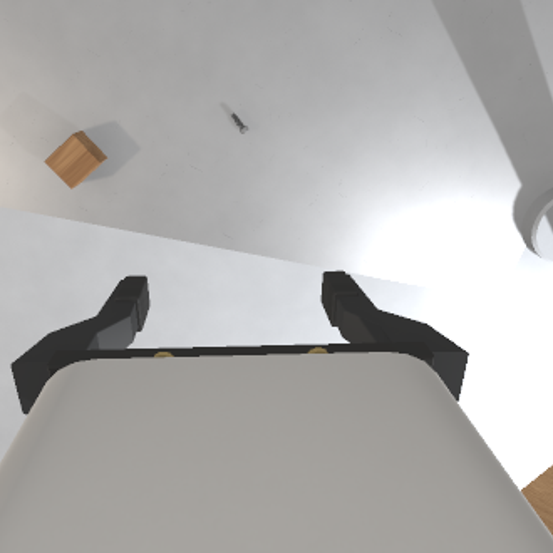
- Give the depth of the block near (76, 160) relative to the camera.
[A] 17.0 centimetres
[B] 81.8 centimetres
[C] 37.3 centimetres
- [C]
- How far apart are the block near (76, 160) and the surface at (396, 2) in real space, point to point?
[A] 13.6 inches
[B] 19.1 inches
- [A]
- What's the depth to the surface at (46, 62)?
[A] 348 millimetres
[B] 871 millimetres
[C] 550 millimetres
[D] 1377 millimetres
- [A]
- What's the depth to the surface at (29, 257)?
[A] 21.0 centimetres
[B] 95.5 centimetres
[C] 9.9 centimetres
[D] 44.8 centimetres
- [D]
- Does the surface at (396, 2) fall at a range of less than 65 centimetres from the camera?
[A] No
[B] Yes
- [B]
